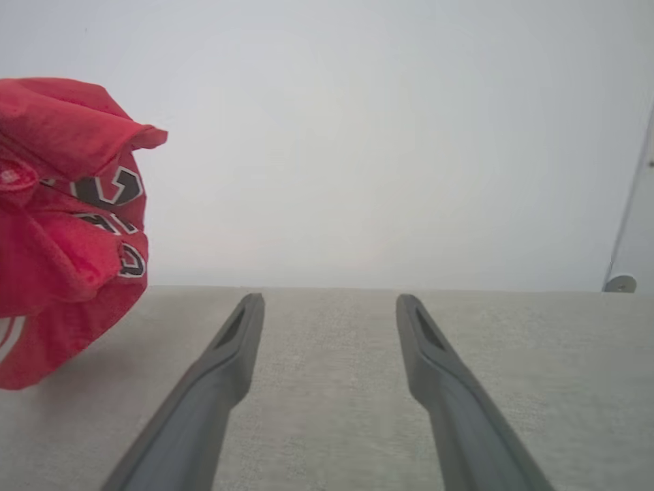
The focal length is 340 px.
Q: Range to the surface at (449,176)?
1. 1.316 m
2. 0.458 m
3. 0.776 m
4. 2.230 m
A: 2
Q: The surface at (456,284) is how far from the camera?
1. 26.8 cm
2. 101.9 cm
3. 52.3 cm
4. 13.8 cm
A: 3
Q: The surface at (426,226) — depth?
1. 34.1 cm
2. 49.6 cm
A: 2
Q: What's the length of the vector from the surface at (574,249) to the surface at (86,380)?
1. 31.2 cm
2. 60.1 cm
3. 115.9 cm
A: 2
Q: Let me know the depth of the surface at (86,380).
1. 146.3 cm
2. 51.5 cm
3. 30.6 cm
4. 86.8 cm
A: 3
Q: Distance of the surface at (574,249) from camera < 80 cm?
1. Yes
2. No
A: 1
